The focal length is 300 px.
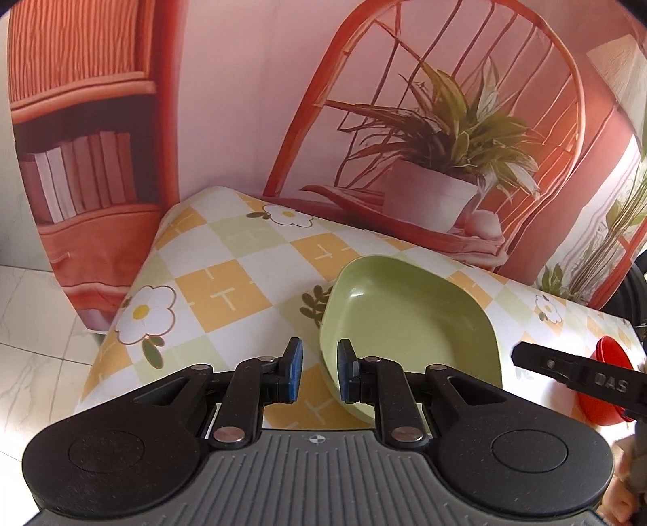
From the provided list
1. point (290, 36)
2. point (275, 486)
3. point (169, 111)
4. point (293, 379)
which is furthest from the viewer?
point (169, 111)

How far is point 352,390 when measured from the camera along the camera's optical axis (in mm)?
102

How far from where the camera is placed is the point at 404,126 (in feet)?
0.998

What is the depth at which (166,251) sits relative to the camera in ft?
0.810

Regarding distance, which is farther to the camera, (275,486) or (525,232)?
(525,232)

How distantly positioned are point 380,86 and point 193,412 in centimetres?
31.2

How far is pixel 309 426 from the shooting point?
0.172 metres

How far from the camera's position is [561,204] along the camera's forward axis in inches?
15.34

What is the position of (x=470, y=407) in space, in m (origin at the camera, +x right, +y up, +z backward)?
(0.039, -0.034, -0.065)

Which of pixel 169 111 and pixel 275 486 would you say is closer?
pixel 275 486

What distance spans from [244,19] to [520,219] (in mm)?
487

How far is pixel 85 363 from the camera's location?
0.583 meters

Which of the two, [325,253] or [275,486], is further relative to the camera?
[325,253]

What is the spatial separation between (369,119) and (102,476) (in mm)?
344

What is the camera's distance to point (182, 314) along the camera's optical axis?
0.202m

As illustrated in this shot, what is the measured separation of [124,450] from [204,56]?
0.988ft

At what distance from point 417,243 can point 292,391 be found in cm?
37.0

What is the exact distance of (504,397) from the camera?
2.65 inches

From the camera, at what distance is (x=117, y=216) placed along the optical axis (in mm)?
333

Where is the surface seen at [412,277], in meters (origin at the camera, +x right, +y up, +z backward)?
(0.081, -0.003, -0.249)

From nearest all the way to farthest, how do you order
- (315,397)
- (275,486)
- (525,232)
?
(275,486) < (315,397) < (525,232)

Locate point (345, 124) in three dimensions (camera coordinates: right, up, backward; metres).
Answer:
(0.031, 0.161, -0.298)

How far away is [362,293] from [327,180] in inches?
7.16
